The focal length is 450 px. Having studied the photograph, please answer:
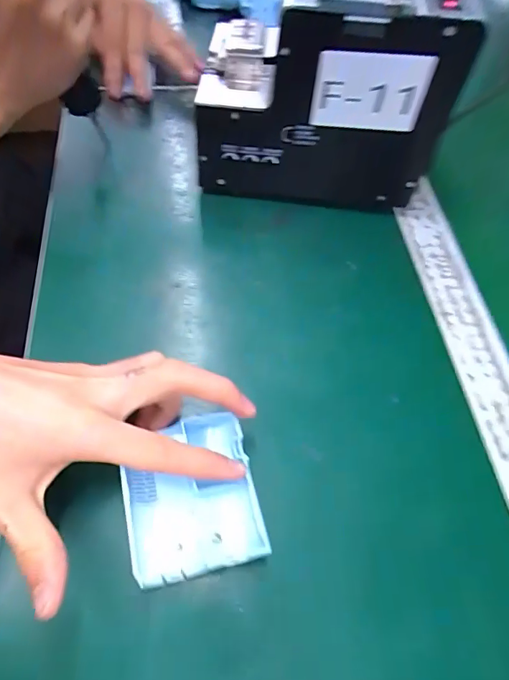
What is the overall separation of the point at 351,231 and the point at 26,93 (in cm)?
26.5

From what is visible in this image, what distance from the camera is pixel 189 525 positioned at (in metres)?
0.24

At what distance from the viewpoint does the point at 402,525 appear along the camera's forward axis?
0.909 feet

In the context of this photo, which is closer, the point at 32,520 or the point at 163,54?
the point at 32,520

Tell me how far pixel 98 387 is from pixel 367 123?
0.857ft

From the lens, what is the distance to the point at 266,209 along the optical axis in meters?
0.39

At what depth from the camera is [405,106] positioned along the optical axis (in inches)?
12.46

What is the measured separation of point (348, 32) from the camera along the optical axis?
285 mm

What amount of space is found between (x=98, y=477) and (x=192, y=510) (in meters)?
0.06

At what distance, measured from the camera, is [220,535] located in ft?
0.80

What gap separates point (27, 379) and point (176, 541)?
0.380 ft

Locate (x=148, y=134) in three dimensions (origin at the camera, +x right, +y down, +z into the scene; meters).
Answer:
(-0.102, -0.198, 0.428)

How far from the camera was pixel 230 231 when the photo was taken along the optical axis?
37.5 centimetres

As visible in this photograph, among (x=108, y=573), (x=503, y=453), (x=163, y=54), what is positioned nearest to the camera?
(x=108, y=573)

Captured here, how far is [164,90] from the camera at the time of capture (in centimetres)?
46.3

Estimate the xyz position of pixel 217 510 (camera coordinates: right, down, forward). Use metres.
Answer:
(-0.021, 0.095, 0.249)

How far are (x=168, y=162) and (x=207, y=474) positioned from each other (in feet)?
0.99

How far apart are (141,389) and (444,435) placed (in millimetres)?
198

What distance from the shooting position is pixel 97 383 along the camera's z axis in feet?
0.76

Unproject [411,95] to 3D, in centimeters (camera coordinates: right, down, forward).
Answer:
(10.4, -16.3, 30.6)

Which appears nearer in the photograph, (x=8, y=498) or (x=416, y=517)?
(x=8, y=498)

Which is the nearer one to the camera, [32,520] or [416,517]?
[32,520]

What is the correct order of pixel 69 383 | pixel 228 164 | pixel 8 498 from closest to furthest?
pixel 8 498
pixel 69 383
pixel 228 164
